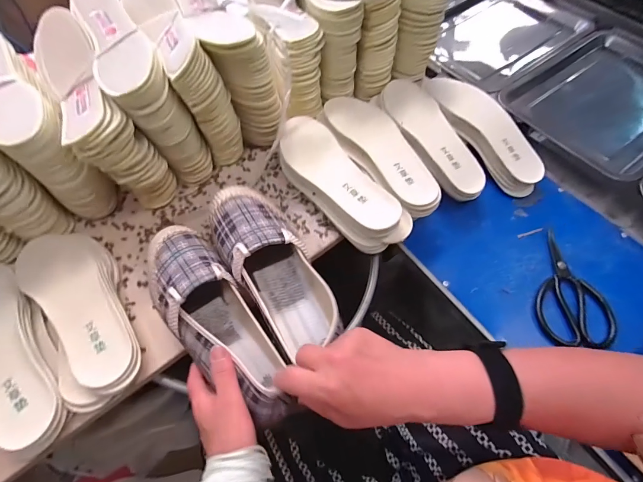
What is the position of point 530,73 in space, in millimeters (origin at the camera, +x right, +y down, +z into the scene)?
(445, -357, 717)

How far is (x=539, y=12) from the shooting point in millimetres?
790

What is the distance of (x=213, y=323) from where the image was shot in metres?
0.394

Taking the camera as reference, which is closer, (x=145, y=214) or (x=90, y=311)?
(x=90, y=311)

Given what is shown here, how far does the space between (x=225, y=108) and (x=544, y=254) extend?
52.3 cm

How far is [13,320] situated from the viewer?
41.4 cm

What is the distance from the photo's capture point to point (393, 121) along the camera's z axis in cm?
56.1

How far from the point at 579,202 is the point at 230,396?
604 mm

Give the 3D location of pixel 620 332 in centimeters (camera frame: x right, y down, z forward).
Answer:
(40.7, 12.4, 45.9)

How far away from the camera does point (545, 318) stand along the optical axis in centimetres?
47.1

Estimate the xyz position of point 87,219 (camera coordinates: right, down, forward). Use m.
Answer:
(-0.367, -0.033, 0.528)

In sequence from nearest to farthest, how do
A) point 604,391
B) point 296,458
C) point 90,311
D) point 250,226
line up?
point 604,391, point 250,226, point 90,311, point 296,458

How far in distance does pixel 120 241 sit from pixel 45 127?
0.174 meters

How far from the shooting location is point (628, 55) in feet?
2.326

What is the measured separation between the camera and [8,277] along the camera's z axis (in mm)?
446

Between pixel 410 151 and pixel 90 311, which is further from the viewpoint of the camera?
pixel 410 151

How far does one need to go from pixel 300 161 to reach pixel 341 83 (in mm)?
202

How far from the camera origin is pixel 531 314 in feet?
1.562

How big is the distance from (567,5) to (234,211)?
0.912 m

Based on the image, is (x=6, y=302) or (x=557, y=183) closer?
(x=6, y=302)

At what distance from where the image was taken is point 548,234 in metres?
0.533

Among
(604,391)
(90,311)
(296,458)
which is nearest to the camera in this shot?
(604,391)

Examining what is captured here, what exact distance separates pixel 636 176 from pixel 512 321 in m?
0.324
